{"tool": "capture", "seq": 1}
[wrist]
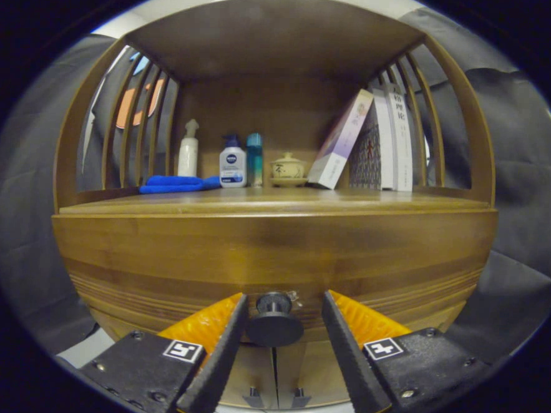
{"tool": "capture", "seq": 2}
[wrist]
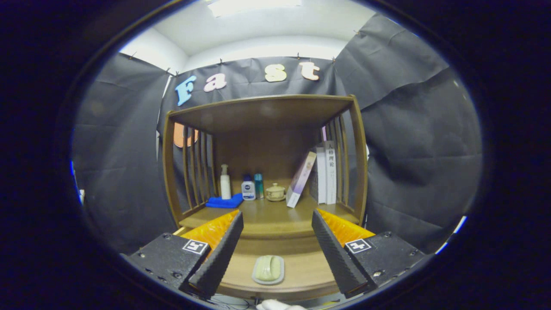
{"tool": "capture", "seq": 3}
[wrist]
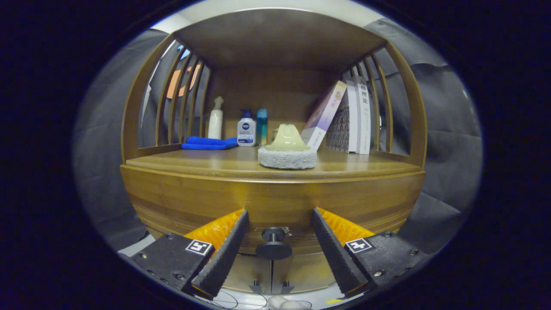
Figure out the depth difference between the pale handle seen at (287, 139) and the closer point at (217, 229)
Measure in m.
0.066
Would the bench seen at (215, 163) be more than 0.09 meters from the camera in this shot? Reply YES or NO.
YES
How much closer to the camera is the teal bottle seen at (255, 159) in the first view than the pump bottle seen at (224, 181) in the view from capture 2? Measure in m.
0.141
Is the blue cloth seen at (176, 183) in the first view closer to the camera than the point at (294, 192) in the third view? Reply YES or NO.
NO
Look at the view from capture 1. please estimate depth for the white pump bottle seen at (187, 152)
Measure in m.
0.414
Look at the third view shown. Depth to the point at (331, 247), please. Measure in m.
0.076
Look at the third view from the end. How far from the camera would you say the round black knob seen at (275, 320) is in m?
0.106
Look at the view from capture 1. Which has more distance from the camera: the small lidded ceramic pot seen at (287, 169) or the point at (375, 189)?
small lidded ceramic pot seen at (287, 169)
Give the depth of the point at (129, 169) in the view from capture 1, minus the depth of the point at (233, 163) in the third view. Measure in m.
0.122
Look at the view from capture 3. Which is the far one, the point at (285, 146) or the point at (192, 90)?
point at (192, 90)
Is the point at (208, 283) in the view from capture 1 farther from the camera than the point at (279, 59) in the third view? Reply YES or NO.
NO
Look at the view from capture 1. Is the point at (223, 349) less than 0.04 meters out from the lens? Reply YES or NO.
NO
